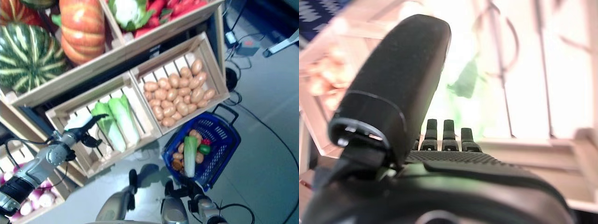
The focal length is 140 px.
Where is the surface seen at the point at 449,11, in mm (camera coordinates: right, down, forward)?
(30, -224, 310)

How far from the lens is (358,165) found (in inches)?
2.05

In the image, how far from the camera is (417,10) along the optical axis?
1.028ft

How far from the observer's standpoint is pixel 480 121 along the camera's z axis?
366 millimetres

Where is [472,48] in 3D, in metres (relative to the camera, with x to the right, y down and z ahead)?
(0.082, -0.144, 0.318)

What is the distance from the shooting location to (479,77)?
0.330m

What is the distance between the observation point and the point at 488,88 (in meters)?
0.331

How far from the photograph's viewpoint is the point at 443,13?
31.7 centimetres

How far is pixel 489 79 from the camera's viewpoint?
323mm

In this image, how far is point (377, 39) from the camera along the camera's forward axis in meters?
0.388

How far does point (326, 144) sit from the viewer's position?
0.620 meters
